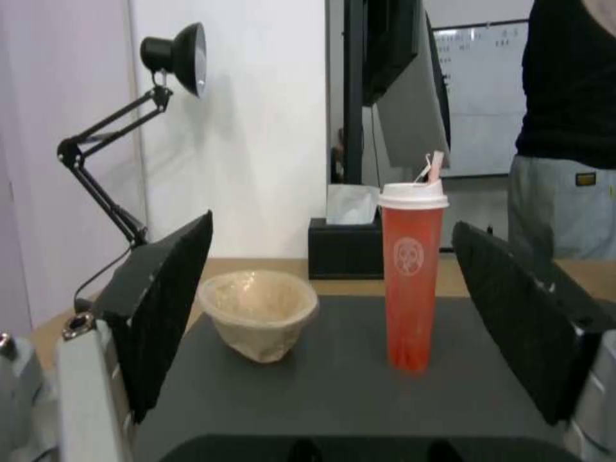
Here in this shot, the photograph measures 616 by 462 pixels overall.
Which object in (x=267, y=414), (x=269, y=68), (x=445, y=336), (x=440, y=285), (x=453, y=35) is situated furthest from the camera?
(x=453, y=35)

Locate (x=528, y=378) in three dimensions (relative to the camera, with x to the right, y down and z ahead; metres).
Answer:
(0.066, 0.033, 0.091)

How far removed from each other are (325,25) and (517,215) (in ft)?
2.94

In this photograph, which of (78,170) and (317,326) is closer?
(317,326)

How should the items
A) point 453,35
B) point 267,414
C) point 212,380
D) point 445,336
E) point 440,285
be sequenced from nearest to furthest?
point 267,414 < point 212,380 < point 445,336 < point 440,285 < point 453,35

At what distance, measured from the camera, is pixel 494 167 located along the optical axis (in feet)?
8.49

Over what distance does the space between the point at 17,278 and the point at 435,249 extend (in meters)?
1.17

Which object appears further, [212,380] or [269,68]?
[269,68]

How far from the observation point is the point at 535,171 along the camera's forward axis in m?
1.06

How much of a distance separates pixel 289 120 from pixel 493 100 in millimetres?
2373

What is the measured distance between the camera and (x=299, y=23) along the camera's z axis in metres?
0.82

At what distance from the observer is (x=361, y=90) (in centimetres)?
91.8

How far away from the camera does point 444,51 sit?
2.52 meters

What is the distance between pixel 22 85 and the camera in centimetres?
87.6

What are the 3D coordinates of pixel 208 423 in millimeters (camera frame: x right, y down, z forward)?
(-109, 162, 349)

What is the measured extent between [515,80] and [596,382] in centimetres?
307.1

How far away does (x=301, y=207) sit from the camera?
882 millimetres

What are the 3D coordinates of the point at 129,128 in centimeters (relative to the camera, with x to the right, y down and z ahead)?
(-41.0, -18.3, 72.1)

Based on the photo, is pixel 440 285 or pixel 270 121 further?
pixel 270 121

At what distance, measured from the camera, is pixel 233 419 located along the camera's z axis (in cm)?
35.5

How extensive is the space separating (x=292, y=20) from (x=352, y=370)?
69.6cm

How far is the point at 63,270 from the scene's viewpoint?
0.94 meters

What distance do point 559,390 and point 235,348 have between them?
425mm
